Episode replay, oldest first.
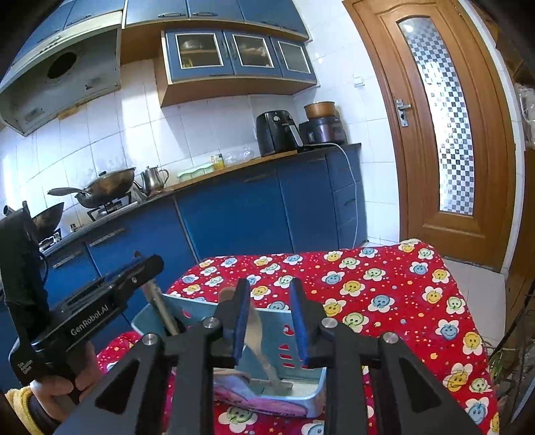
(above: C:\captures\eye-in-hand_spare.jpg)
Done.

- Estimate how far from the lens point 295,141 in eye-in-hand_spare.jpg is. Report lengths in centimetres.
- Around 108.9 centimetres.
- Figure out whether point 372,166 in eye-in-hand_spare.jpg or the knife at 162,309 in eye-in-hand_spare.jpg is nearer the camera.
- the knife at 162,309 in eye-in-hand_spare.jpg
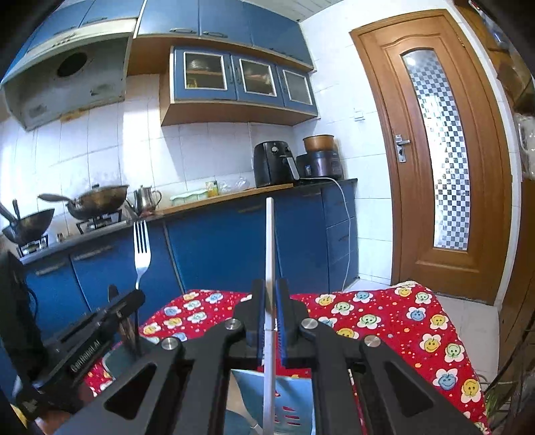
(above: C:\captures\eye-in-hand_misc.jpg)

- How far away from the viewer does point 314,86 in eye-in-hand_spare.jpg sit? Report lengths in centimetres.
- About 129.0 centimetres.
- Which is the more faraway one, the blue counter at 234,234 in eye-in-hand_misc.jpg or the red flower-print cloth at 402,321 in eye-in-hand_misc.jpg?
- The blue counter is deeper.
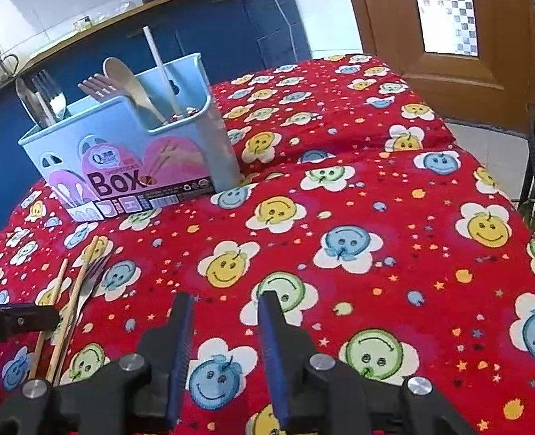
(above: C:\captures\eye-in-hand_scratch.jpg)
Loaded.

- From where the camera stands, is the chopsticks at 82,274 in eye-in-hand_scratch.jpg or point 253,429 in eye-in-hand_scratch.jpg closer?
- Going with point 253,429 in eye-in-hand_scratch.jpg.
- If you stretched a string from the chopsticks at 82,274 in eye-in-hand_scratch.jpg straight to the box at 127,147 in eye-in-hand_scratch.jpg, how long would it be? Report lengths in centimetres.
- It comes to 10.7 centimetres.
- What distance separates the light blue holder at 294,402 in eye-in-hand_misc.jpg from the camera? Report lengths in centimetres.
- The light blue holder at 294,402 in eye-in-hand_misc.jpg sits about 11.5 centimetres away.
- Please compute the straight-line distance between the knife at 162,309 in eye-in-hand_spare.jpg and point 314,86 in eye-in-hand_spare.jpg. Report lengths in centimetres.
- Around 172.1 centimetres, point to point.
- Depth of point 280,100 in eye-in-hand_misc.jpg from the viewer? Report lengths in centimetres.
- About 114.1 centimetres from the camera.
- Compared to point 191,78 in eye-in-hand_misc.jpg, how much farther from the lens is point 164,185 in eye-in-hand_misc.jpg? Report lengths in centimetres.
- 27.4 centimetres, approximately.
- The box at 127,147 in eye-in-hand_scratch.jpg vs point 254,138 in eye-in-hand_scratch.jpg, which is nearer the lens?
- The box at 127,147 in eye-in-hand_scratch.jpg is nearer.
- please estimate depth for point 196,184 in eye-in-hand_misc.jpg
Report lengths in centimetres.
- Estimated at 118.9 centimetres.
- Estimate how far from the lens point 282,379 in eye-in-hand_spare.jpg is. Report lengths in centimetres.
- It's roughly 20.3 centimetres from the lens.
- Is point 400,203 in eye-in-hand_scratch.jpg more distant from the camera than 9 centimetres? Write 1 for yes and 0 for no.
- 1
